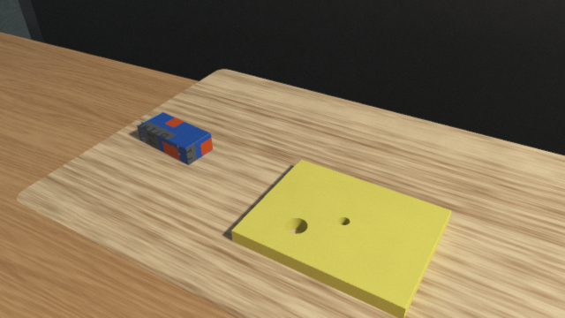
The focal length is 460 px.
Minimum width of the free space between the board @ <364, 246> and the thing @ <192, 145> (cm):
11.2
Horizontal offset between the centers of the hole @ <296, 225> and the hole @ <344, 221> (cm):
4.5
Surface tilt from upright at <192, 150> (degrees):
1
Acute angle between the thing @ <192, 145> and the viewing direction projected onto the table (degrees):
52
